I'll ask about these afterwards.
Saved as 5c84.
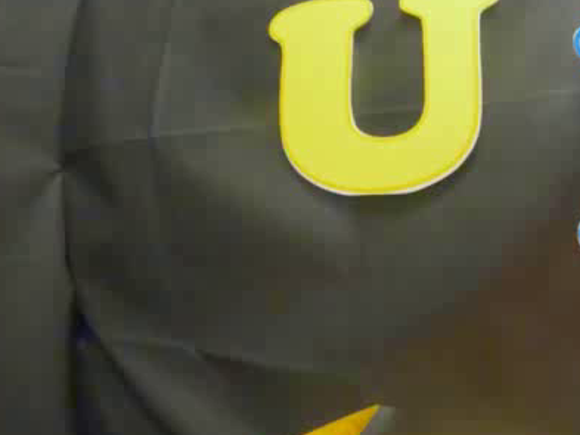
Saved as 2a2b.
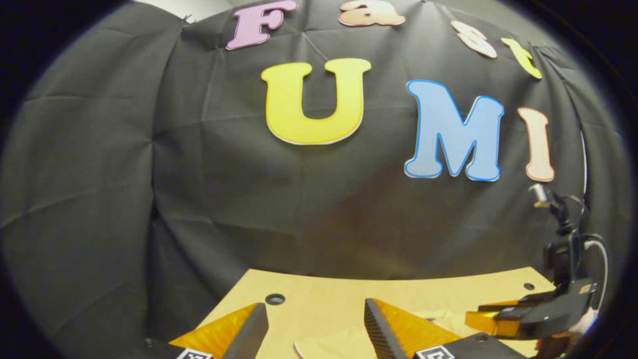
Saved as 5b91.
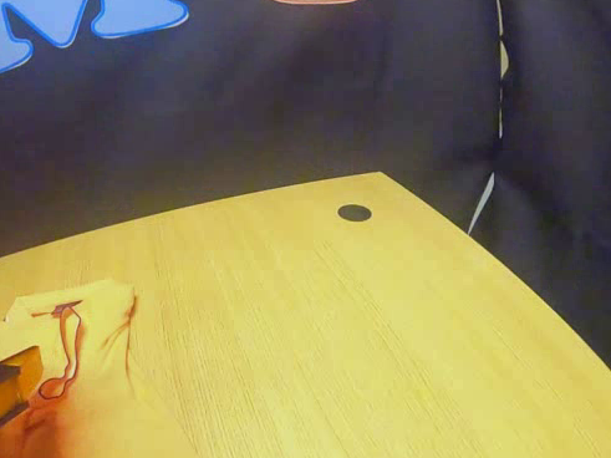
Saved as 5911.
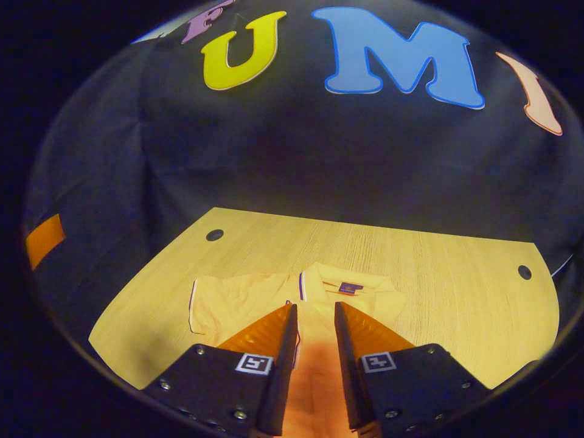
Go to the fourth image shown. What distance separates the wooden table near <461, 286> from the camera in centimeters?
I'd estimate 26.0 cm.

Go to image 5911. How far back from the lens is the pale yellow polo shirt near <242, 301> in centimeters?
Roughly 31.4 cm from the viewpoint.

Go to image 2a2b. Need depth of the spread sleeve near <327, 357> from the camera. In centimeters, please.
Its depth is about 28.3 cm.

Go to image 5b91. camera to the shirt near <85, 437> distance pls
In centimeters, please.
26.7 cm or so.

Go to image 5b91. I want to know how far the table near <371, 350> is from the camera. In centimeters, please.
Depth: 38.3 cm.

